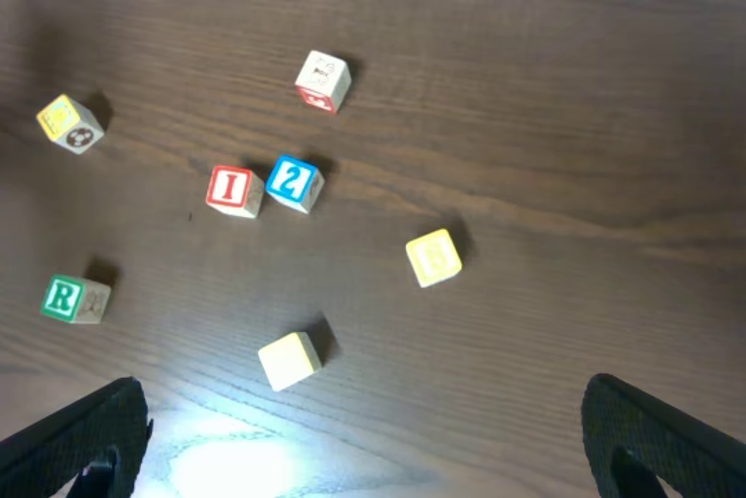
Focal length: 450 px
can u tell if the red-and-white block seen at 234,198 is left or right of gripper
Answer:
Left
From the gripper's perspective, how far above or below its aim is the yellow block seen at 60,116? [centimetres] A rough figure will do. Spell it out.
Answer:
Up two centimetres
Side of the yellow block seen at 60,116 with respect to the end effector: left or right?
Answer:
Left
Along the gripper's pointing direction, would the yellow block seen at 60,116 lie beyond a 70 centimetres advance?
Answer:
No
